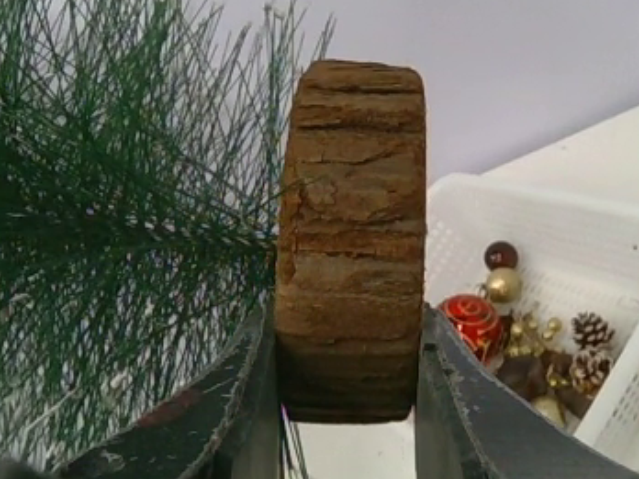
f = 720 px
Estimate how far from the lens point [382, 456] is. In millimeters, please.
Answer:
786 mm
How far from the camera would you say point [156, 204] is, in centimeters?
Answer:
16.6 cm
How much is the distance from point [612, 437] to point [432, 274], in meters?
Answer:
0.308 m
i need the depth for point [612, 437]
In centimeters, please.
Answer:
54.7 cm
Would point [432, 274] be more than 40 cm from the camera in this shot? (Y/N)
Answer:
Y
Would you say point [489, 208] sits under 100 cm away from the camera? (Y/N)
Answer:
Y
